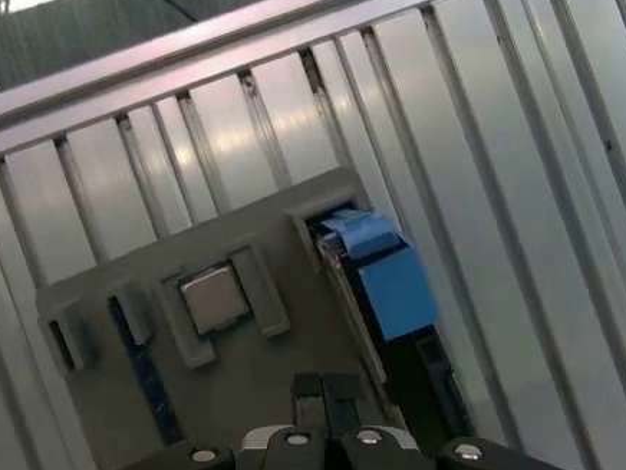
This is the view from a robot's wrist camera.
1. If a cursor that belongs on the processor chip at <211, 299> sat on the blue bracket instead, which way would it be off, left or right?
right
2. Sweeping your eyes across this photo in one direction, from which side, right or left, should you start so that the blue bracket is seen before the processor chip at <211, 299>?
right
3. Suppose one were moved onto the camera's line of sight to the other, both keeping their distances. Which of the processor chip at <211, 299> or the blue bracket would be blocked?
the processor chip
4. In a depth map where nearer surfaces are rendered brighter, which of the blue bracket or the processor chip at <211, 299> would appear brighter?
the blue bracket
